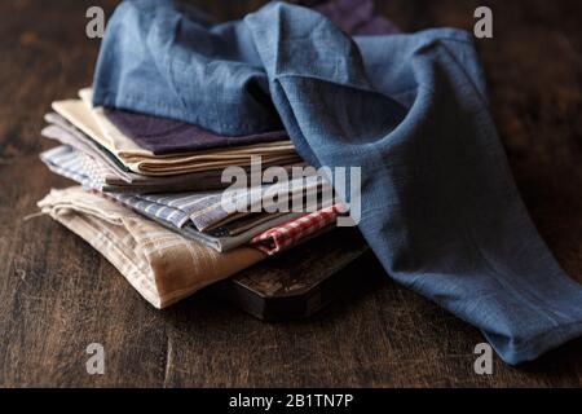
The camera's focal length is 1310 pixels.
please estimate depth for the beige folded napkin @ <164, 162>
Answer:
The depth is 1020 mm.
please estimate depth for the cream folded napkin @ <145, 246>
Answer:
The depth is 979 mm.
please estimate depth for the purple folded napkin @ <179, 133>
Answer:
The depth is 1073 mm.
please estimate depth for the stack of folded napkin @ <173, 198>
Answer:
The depth is 1016 mm.
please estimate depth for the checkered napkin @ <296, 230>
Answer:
The depth is 1005 mm.
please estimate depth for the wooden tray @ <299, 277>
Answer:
The depth is 993 mm.
